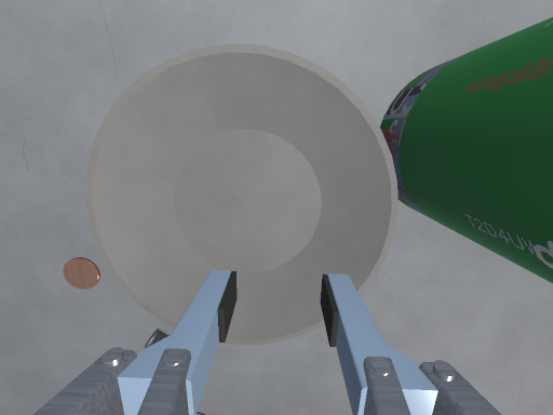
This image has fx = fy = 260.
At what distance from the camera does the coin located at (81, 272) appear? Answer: 0.151 m
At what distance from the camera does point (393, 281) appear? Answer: 0.157 m
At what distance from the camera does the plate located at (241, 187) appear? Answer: 0.136 m
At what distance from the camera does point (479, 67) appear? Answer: 0.076 m
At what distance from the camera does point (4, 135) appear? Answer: 0.132 m
